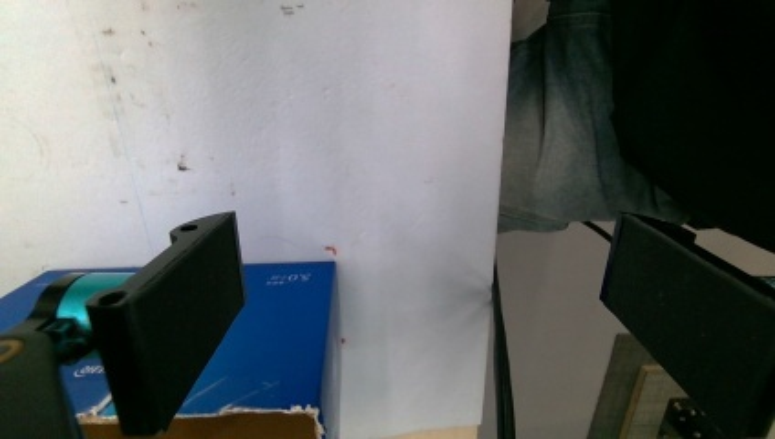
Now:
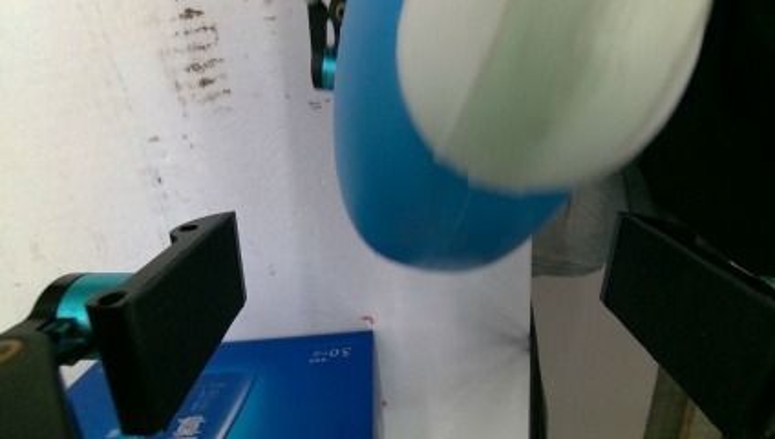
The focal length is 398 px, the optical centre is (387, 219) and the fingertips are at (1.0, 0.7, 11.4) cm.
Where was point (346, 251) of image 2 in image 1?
[312, 174]
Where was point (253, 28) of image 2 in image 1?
out of view
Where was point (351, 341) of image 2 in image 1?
[313, 269]
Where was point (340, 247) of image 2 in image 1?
[306, 169]
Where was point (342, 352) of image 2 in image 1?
[302, 277]
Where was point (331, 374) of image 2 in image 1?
[289, 304]
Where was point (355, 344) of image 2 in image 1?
[316, 271]
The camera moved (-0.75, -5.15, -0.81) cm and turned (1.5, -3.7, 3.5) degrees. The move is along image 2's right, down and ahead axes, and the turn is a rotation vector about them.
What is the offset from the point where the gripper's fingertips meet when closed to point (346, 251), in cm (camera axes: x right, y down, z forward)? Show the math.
In image 1: (312, 174)
Lens distortion: small
Without the rotation = (312, 174) rotated by (-1.5, 3.7, -3.5) degrees = (336, 189)
Parallax in y = 189 - 251 = -62 px
Pixels from centre = 189 - 219 = -30 px
Depth = (focal length * move down - pixels from centre * move ahead) / parallax = (398 * (-5.15) - (-30) * (-0.81)) / (-62) = (-2049.7 - 24.3) / (-62) = -2074 / (-62) = 33.5 cm
Right of the camera = (x - centre x) * depth / focal length = (346 - 387) * 33.5 / 398 = -3.5 cm
Down from the camera = (y - centre y) * depth / focal length = (251 - 219) * 33.5 / 398 = 2.7 cm
From the fingertips = (right, down, depth) - fingertips = (-3.5, 2.7, 33.5) - (1.0, 0.7, 11.4) = (-4.5, 2.0, 22.1) cm
If I closed now, would that point be between the fingertips? no
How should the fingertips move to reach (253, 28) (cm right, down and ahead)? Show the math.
In image 1: out of view, so can't triangulate
Depth ≈ 27.8 cm
Right of the camera ≈ -9.5 cm
Down from the camera ≈ -13.5 cm
From the fingertips = (right, down, depth) - fingertips = (-9.5, -13.5, 27.8) - (1.0, 0.7, 11.4) = (-10.5, -14.2, 16.4) cm
If I closed now, would that point be between the fingertips? no
